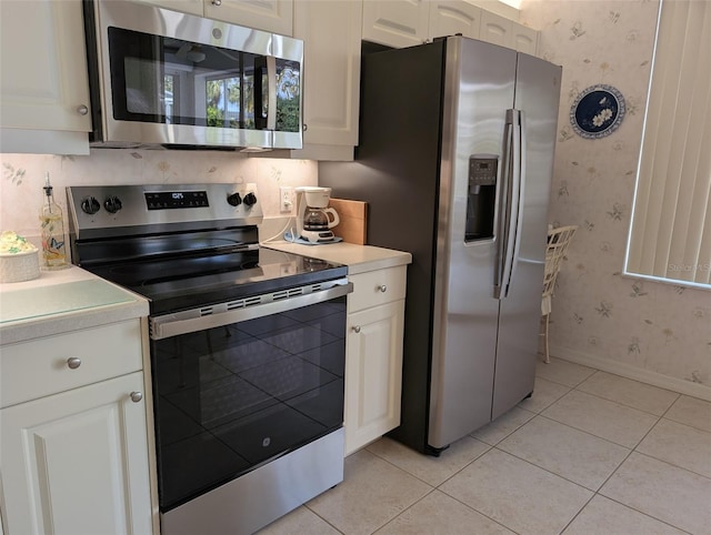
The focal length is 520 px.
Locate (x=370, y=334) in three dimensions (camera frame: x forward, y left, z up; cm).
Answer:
(212, -6, -27)

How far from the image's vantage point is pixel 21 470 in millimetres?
1245

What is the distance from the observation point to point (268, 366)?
5.61 ft

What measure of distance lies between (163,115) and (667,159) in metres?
2.66

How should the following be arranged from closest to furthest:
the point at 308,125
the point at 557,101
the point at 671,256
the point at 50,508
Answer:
the point at 50,508
the point at 308,125
the point at 557,101
the point at 671,256

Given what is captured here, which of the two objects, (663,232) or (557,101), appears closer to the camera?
(557,101)

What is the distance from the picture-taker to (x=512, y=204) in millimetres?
2236

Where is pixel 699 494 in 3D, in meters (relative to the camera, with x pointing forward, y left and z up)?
(2.08, -1.38, -0.91)

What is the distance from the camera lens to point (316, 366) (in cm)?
189

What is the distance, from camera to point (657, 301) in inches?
119

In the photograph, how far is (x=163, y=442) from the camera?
1.49m

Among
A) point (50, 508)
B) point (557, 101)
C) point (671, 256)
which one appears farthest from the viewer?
point (671, 256)

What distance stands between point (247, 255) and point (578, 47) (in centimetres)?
246

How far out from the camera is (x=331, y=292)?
1.85m

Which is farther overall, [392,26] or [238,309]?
[392,26]

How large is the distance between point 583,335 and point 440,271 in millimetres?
1741

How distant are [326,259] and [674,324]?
2205 mm

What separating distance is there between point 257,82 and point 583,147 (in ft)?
7.30

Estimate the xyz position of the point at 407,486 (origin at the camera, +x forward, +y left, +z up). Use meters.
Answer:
(2.08, -0.21, -0.88)

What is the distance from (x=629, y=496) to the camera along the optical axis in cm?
205

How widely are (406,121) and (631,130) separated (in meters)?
1.65

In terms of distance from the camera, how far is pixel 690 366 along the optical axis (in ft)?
9.72

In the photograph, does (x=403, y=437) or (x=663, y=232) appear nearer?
(x=403, y=437)
